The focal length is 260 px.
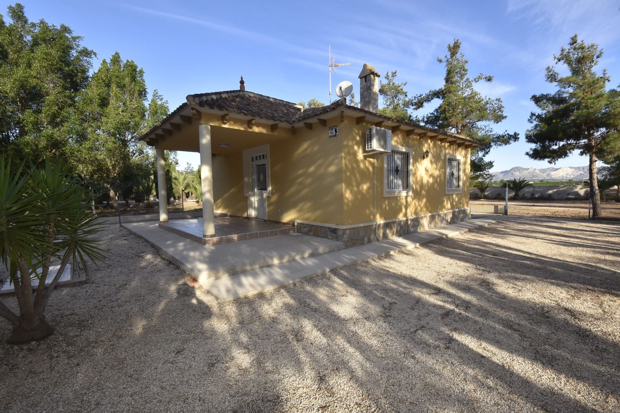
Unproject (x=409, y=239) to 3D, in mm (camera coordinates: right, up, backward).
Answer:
(2879, -953, -7629)

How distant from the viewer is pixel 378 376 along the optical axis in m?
2.23

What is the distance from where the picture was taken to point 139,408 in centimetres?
192

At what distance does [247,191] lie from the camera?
9992mm

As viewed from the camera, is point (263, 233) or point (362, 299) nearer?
point (362, 299)

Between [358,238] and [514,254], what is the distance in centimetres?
358

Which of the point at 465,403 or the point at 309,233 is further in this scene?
the point at 309,233

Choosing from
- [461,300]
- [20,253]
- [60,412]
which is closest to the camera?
[60,412]

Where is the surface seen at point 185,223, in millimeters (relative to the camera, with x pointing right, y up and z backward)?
(-4333, -579, -9219)

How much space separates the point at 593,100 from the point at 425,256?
488 inches

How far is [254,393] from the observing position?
2.06m

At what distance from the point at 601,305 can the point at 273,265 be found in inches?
192

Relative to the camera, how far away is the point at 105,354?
256 centimetres

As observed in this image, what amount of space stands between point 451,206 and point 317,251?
7.42 m

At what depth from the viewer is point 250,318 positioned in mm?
3270

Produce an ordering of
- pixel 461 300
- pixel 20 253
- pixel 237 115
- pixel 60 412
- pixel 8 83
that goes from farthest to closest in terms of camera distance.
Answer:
pixel 8 83 > pixel 237 115 > pixel 461 300 > pixel 20 253 > pixel 60 412

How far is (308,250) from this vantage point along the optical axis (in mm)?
5789

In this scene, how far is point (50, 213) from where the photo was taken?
95.7 inches

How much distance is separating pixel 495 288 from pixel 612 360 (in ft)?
5.87

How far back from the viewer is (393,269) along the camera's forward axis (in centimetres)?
519

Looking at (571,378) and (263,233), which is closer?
(571,378)

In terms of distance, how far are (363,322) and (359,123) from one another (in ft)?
16.5

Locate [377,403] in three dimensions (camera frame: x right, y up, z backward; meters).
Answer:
(0.50, -1.45, -1.94)
